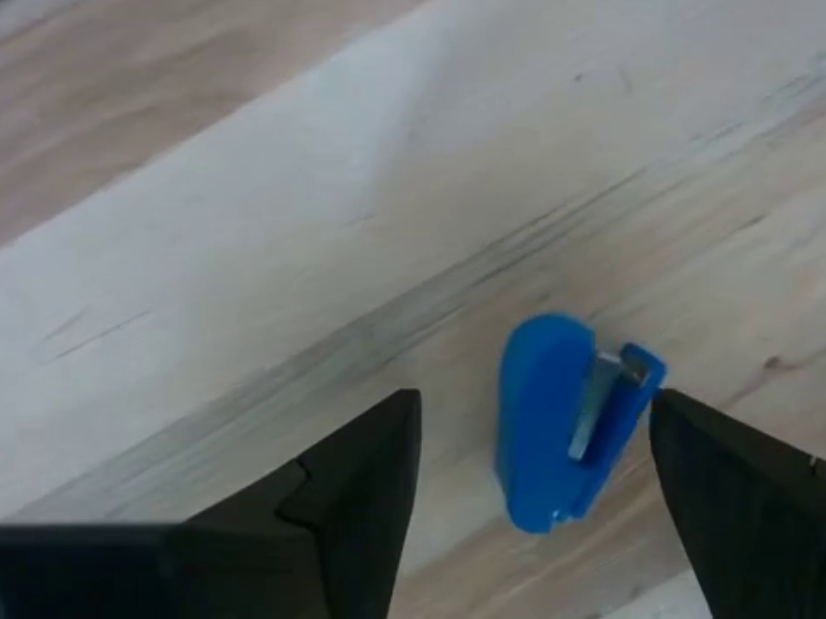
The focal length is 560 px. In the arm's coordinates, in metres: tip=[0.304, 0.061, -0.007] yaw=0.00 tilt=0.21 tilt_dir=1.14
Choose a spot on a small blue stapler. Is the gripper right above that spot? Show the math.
Small blue stapler: at (558, 422)
Where the gripper would land: (540, 411)
Gap right in the picture ≈ 0.003 m
Gap up in the picture ≈ 0.000 m
Picture right, in the arm's axes = (cos(yaw), sin(yaw)) = (cos(0.00), sin(0.00)) = (1.000, 0.000)
Picture up, in the arm's axes = (-sin(yaw), cos(yaw)) = (0.000, 1.000)
Move = gap right × picture right + gap up × picture up = 0.003 × (1.000, 0.000) + 0.000 × (0.000, 1.000) = (0.003, 0.000) m
New position = tip + move = (0.304, 0.061) + (0.003, 0.000) = (0.307, 0.061) m
Distance to move = √(0.003² + 0.000²) = 0.003 m
Lined up (within 0.02 m)? 0.003 < 0.02, so yes
